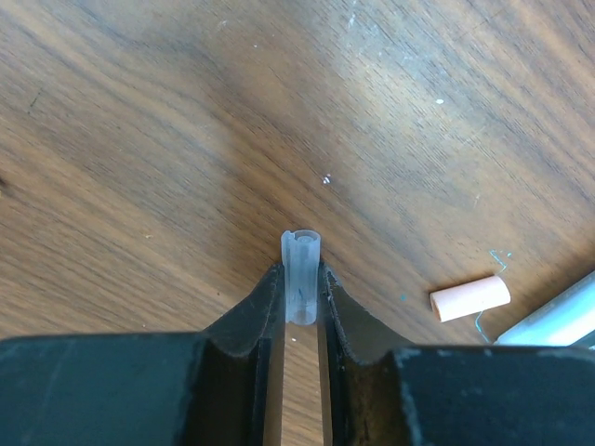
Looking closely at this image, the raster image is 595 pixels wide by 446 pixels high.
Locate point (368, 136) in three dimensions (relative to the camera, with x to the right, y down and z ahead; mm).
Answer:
(22, -32, 127)

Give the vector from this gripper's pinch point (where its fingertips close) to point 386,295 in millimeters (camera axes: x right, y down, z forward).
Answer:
(37, 12, 11)

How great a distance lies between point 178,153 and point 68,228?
0.054 metres

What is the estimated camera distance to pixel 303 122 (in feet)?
0.406

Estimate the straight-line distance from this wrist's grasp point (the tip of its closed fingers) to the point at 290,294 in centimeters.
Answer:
1.0

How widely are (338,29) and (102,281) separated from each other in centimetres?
13.0

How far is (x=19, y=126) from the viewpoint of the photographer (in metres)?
0.119

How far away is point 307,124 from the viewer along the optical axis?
124 mm

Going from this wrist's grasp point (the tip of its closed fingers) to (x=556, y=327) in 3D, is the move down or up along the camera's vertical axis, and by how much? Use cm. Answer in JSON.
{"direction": "down", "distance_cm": 2.3}

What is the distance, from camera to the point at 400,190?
137 millimetres

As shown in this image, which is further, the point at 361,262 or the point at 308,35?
the point at 361,262

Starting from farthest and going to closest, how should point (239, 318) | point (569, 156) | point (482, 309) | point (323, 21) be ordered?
point (482, 309), point (569, 156), point (323, 21), point (239, 318)

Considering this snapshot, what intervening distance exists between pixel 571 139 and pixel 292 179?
0.337 feet

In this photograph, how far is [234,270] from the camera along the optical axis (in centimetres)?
15.0

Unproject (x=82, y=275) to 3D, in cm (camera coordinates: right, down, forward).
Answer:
(-9.0, 1.9, 14.7)

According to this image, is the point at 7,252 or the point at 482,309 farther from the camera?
the point at 482,309

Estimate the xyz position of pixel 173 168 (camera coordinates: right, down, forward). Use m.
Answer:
(-0.046, -0.021, 0.129)

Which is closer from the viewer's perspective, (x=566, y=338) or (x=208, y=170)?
(x=208, y=170)

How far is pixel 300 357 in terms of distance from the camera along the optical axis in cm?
17.4

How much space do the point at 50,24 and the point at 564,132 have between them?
172mm

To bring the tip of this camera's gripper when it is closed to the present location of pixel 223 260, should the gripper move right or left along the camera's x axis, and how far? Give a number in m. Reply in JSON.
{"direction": "left", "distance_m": 0.031}

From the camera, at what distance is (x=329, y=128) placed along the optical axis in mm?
125

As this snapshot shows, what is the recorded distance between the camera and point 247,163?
0.425 ft

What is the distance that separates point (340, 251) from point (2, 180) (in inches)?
4.94

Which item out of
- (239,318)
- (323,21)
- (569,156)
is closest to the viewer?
(239,318)

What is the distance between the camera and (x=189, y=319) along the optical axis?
160 millimetres

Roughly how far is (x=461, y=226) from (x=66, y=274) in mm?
160
